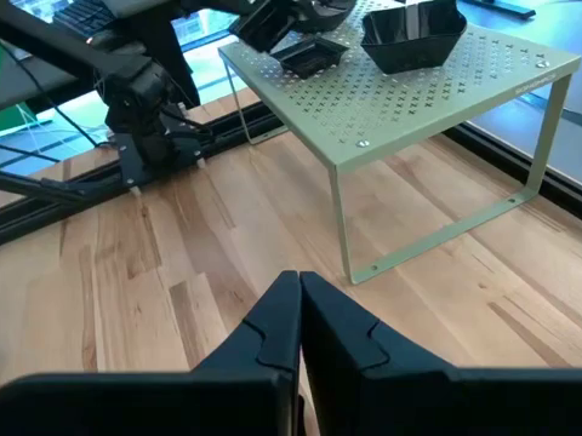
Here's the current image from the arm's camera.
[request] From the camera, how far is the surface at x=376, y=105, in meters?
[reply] roughly 0.338 m
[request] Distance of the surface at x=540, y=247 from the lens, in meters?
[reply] roughly 0.390 m
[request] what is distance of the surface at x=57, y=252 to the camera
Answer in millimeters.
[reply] roughly 511 mm
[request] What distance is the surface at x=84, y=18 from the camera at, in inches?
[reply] roughly 36.8 in
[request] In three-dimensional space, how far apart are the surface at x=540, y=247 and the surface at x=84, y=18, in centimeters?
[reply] roughly 106.9 cm
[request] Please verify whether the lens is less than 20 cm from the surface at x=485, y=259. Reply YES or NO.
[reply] NO
